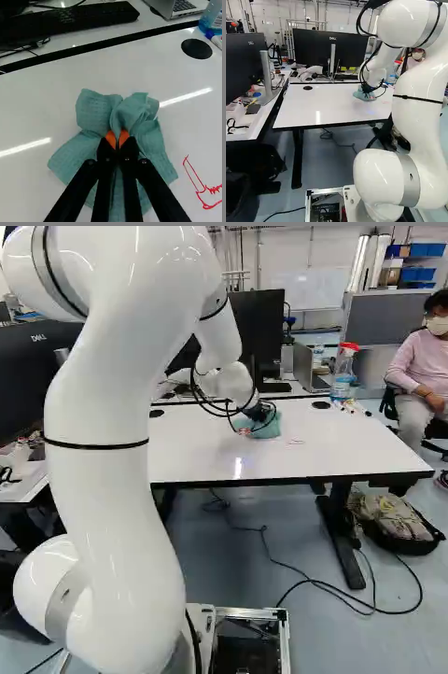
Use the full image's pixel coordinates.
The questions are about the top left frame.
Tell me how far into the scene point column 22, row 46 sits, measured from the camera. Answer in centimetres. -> Estimated at 32 centimetres.
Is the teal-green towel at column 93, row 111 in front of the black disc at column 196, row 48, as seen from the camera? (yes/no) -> Yes.
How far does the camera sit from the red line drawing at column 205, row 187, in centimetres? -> Estimated at 17 centimetres.
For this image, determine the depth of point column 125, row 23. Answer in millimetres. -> Point column 125, row 23 sits about 373 millimetres away.
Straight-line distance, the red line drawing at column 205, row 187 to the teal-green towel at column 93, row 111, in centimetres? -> approx 23 centimetres
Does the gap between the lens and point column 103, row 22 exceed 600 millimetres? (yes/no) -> No.
